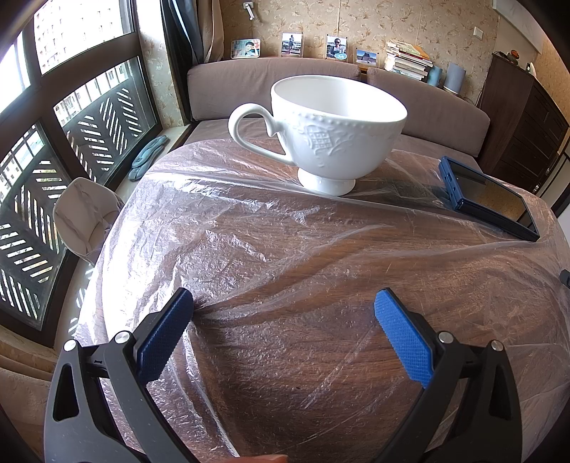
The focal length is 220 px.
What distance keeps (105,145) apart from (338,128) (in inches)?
48.80

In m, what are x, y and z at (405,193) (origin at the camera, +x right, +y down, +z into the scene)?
(0.098, -0.033, 0.154)

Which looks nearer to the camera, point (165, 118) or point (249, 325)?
point (249, 325)

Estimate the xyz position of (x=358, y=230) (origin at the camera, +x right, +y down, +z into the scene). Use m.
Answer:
(0.048, -0.002, 0.134)

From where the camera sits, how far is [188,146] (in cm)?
19.6

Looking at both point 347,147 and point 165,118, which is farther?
point 165,118

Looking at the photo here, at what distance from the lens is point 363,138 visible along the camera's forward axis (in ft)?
0.300

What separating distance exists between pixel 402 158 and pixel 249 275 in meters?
0.177

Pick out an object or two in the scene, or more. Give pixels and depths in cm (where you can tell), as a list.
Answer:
- grey sofa (249, 79): 92.2 cm
- dark wooden bench (320, 359): 9.3 cm
- white footed cup (331, 131): 9.1 cm
- clear plastic sheet (270, 256)
- pale chair (83, 217)
- blue-cased tablet (488, 198)

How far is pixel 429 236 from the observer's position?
0.431 feet

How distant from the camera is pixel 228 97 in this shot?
995mm

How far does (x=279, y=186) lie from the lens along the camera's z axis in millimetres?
157

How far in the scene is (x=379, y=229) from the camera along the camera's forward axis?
135 mm

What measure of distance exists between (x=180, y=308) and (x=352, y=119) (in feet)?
0.384

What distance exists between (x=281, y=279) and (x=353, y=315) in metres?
0.044

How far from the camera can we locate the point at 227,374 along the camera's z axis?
0.289ft

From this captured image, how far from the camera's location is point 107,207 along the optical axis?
0.640 meters

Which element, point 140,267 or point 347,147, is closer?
point 347,147
